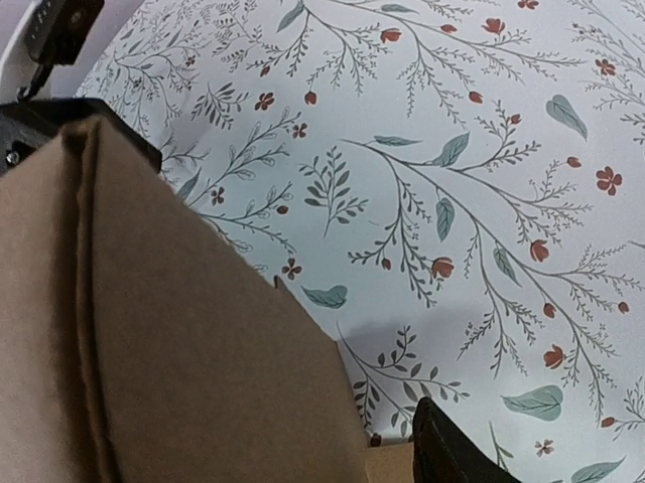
What's the depth of the spot at pixel (178, 17) in this frame in centimetres? Digits only. 33.3
Is the spot at pixel (420, 368) nearer to the point the photo was taken from than the spot at pixel (236, 175)? Yes
What is the depth value of the spot at pixel (420, 380) in centimetres? Digits only. 16.5
How far off is the spot at pixel (459, 354) from whoever took this picture in centimetres? Digits only. 16.0
